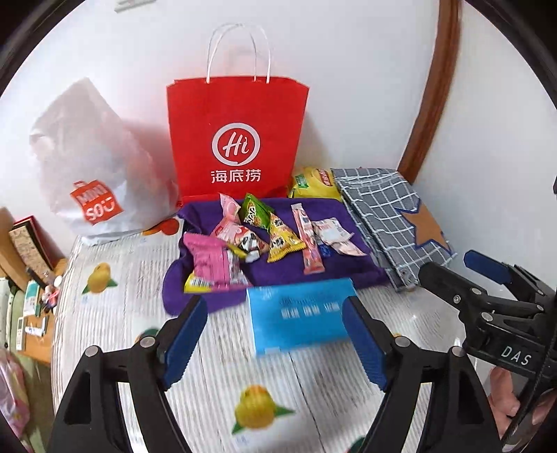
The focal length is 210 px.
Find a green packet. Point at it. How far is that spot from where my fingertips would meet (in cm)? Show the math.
Where the fingertips would meet: pixel (274, 298), depth ≈ 13.1 cm
Green packet: pixel (254, 211), depth ≈ 38.9 cm
Ahead = object depth − fingertip depth = 38.9 − 13.1 = 25.8 cm
Right of the fingertips ≈ -3.7 cm
Down from the fingertips ≈ -9.0 cm
Distance = √(ahead² + right² + down²) = √(25.8² + (-3.7)² + (-9.0)²) = 27.6 cm
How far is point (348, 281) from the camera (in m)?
0.30
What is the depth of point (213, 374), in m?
0.24
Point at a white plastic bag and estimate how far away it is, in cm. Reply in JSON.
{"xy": [99, 179], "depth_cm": 24.6}
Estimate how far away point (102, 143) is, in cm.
21.0
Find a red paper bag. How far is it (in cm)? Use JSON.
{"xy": [235, 129], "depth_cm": 31.8}
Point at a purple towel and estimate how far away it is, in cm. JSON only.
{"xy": [202, 216], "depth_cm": 41.3}
